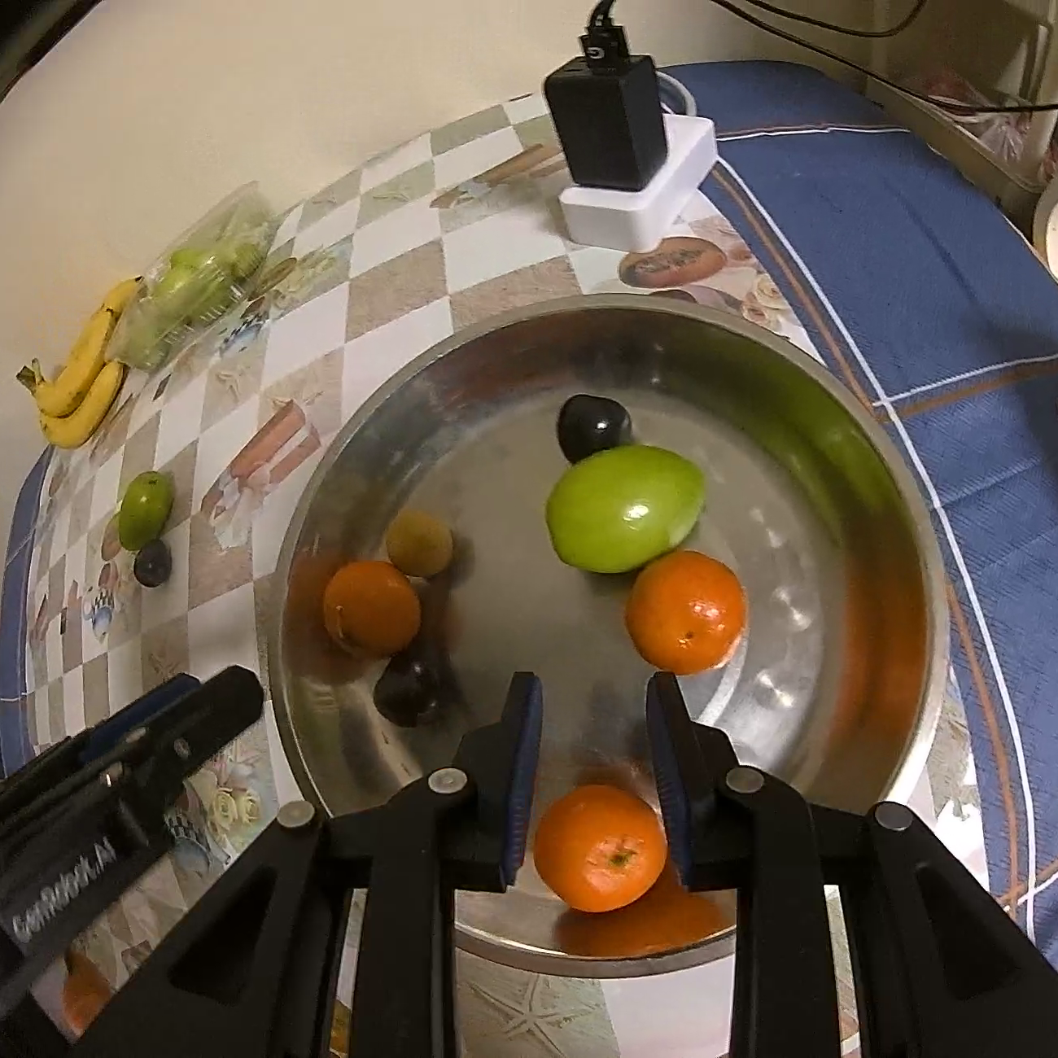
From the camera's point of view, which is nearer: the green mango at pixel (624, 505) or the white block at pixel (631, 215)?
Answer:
the green mango
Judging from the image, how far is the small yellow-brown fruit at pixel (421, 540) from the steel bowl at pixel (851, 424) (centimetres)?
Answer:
roughly 15.3 centimetres
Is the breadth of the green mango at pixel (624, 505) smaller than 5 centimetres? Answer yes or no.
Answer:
yes
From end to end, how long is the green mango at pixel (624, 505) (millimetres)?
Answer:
roughly 52 millimetres
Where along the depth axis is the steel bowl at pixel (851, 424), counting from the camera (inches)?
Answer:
roughly 5.5 inches
